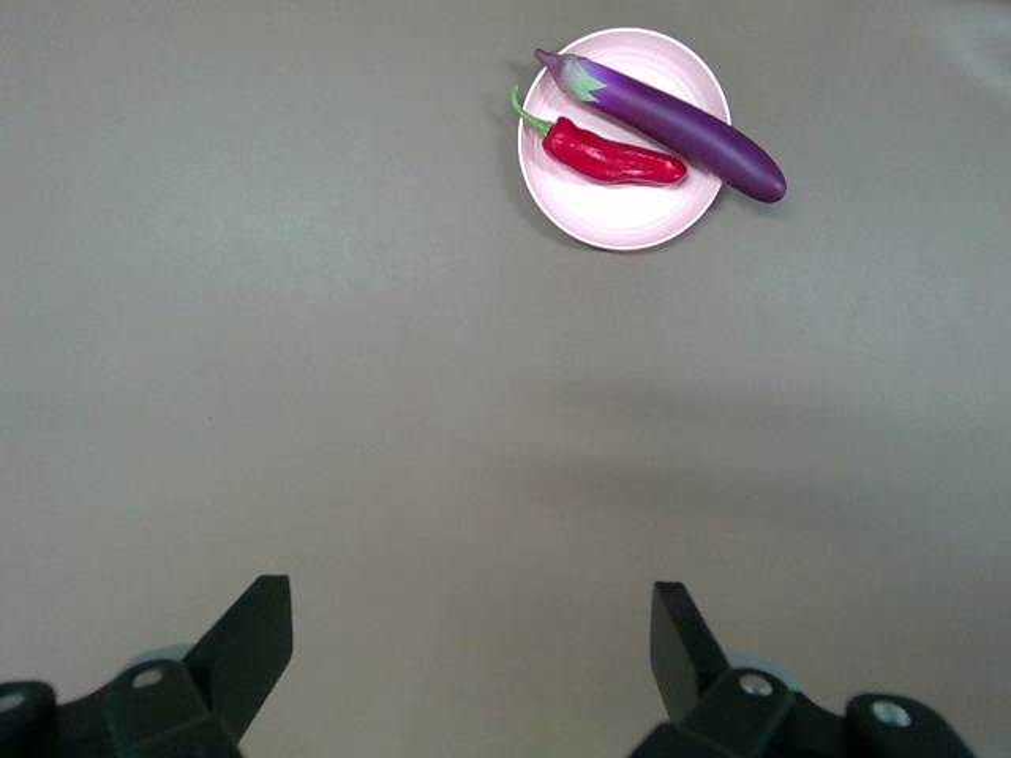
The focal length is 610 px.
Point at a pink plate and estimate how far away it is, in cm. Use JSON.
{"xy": [626, 217], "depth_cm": 59.0}
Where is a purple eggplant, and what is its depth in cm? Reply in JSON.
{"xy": [668, 119], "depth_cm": 53.5}
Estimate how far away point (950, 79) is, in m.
0.587
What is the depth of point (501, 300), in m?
0.607
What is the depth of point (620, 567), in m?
0.645
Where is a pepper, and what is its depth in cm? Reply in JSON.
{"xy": [602, 158], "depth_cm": 55.2}
